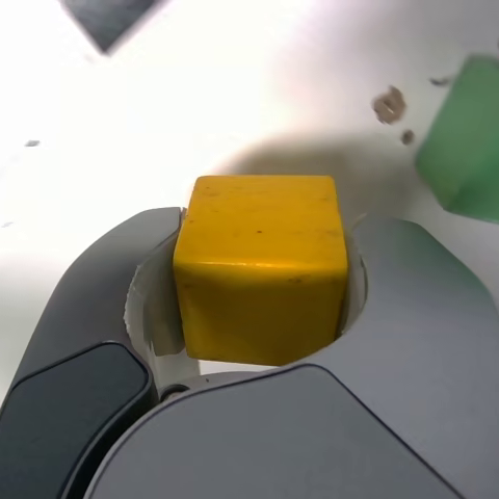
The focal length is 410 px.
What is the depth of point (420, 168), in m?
0.159
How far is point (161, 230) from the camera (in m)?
0.106
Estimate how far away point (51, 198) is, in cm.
19.6
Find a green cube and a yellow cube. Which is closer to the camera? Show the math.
Green cube: pixel (479, 141), depth ≈ 11.9 cm
Yellow cube: pixel (261, 264), depth ≈ 9.2 cm
Compare the depths: 9.2 < 11.9
Closer: yellow cube
